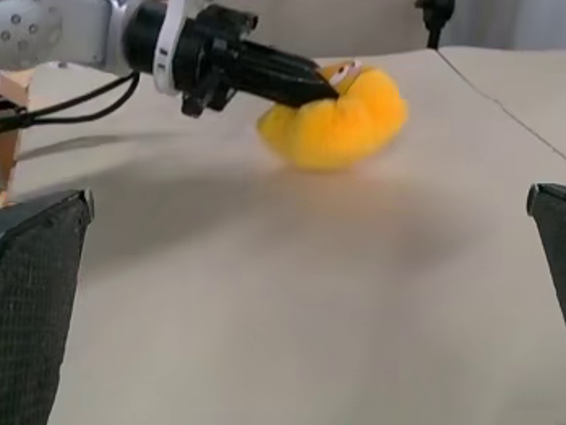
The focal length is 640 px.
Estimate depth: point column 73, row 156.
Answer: around 477 mm
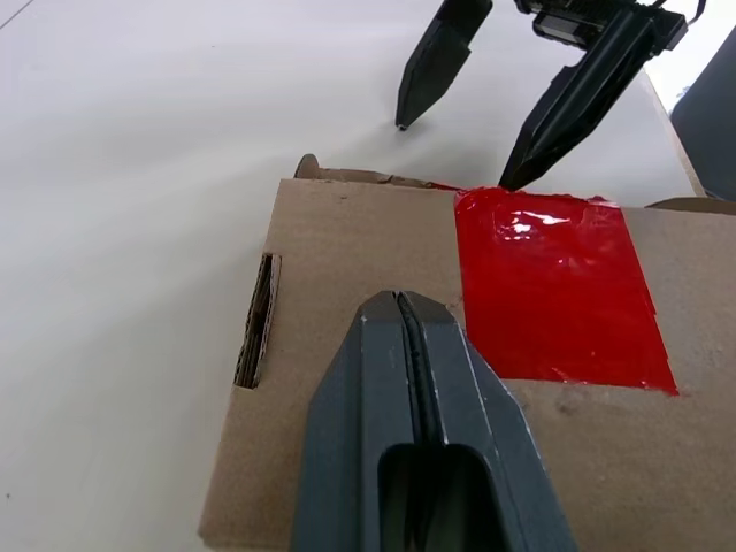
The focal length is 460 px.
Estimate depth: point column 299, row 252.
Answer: around 116 mm
